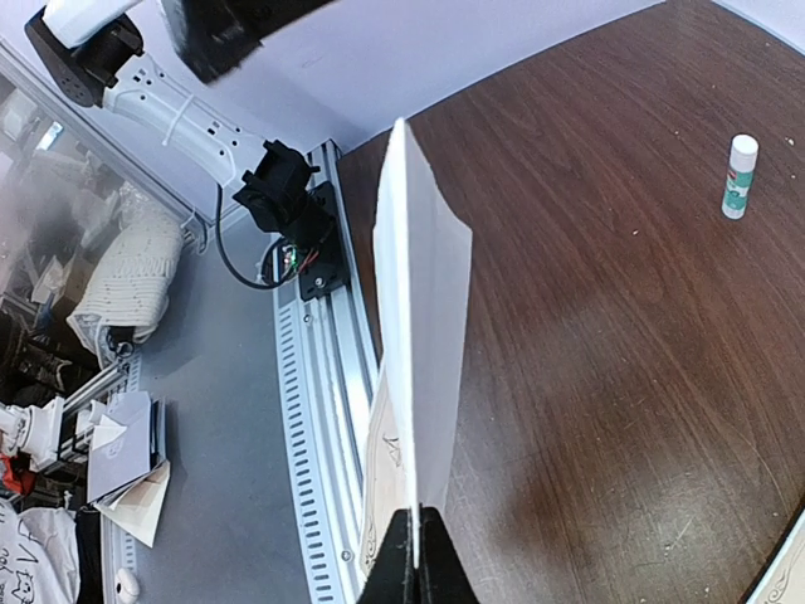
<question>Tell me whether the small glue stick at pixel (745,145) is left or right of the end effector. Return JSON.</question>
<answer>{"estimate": "right"}</answer>
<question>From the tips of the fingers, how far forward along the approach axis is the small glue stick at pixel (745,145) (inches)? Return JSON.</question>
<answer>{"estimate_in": 8.8}</answer>
